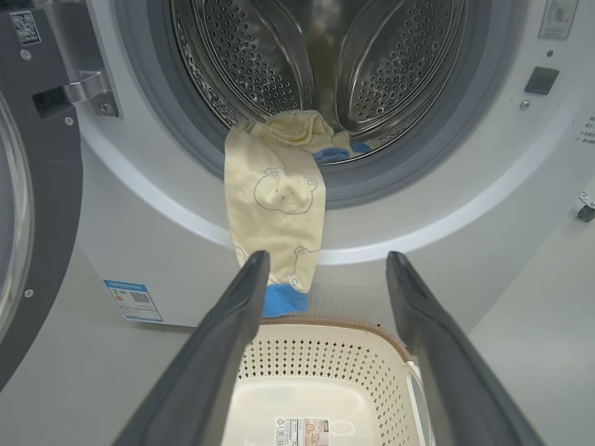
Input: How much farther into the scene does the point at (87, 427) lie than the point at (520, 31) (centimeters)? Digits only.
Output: 24.3
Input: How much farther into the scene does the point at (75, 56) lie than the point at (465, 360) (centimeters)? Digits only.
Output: 20.7
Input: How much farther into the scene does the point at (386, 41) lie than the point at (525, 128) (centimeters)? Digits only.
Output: 23.9
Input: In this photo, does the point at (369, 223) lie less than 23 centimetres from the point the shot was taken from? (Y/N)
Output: N
